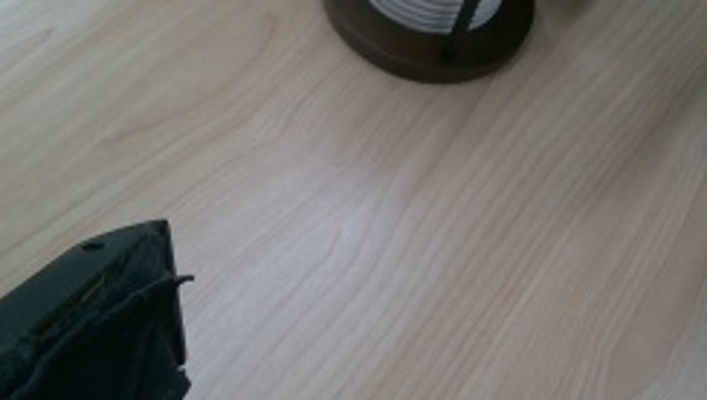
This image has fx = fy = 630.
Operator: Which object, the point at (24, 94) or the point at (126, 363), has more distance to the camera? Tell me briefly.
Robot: It would be the point at (24, 94).
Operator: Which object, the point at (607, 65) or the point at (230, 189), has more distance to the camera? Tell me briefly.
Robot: It would be the point at (607, 65).
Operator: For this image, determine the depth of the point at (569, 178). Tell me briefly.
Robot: Around 28.5 cm.
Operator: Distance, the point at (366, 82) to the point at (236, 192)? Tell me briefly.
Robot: It's about 8.1 cm.
